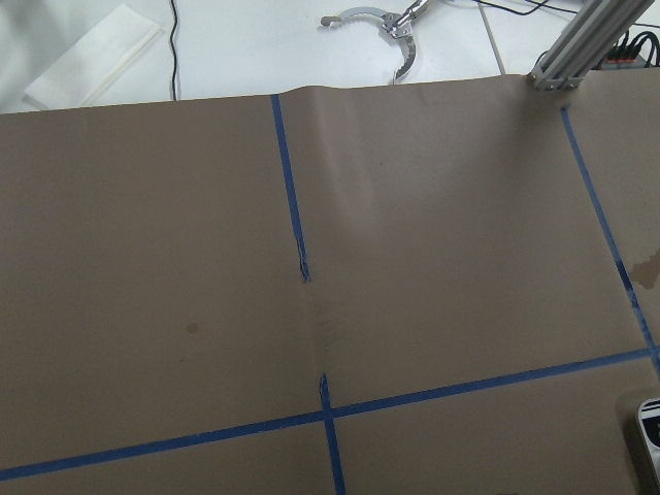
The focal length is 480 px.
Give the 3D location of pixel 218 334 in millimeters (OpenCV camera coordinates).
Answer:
(-122, 91, 519)

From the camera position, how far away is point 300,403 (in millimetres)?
507

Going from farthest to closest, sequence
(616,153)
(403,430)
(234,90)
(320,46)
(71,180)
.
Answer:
(320,46) > (234,90) > (616,153) > (71,180) > (403,430)

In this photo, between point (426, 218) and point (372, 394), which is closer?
point (372, 394)

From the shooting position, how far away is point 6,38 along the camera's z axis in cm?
72.0

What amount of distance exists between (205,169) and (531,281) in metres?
0.418

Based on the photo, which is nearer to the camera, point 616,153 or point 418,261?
point 418,261

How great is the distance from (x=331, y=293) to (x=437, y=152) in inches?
9.39

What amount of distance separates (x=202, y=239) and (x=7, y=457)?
28.3cm

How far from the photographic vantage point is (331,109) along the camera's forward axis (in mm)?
627

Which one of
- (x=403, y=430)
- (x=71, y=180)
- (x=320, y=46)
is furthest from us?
(x=320, y=46)

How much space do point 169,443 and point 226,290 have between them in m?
0.165

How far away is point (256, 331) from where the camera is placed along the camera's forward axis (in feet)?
1.723

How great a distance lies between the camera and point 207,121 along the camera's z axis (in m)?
0.601

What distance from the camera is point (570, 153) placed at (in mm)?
652

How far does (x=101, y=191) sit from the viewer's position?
55.5cm

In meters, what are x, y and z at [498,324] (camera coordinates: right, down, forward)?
(0.197, 0.087, 0.562)

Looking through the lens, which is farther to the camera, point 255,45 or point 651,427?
point 255,45

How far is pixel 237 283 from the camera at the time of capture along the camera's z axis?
54.0 cm

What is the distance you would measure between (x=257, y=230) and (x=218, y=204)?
56 mm

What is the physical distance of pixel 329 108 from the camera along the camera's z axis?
2.056ft

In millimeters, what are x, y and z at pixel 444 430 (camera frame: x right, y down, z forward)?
(123, 194, 516)

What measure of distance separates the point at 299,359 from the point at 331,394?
50mm
